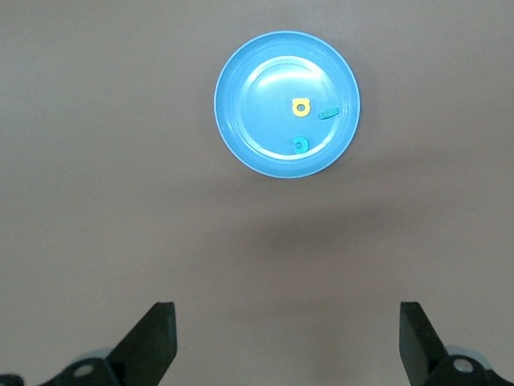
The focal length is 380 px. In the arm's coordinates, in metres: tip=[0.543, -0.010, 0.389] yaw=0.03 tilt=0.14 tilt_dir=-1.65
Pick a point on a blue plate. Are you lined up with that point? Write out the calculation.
Blue plate: at (259, 103)
Where the gripper would land: (309, 149)
Gap right in the image ≈ -0.068 m
Gap up in the image ≈ 0.066 m
Image right, in the arm's axes = (cos(yaw), sin(yaw)) = (cos(0.03), sin(0.03)) = (1.000, 0.030)
Image up, in the arm's axes = (-sin(yaw), cos(yaw)) = (-0.030, 1.000)
Move = gap right × image right + gap up × image up = -0.068 × (1.000, 0.030) + 0.066 × (-0.030, 1.000) = (-0.070, 0.064) m
Goal = tip + move = (0.543, -0.010) + (-0.070, 0.064) = (0.473, 0.054) m
Length of the move = √((-0.070)² + 0.064²) = 0.095 m
Lined up (within 0.02 m)? 0.095 ≥ 0.02, so no
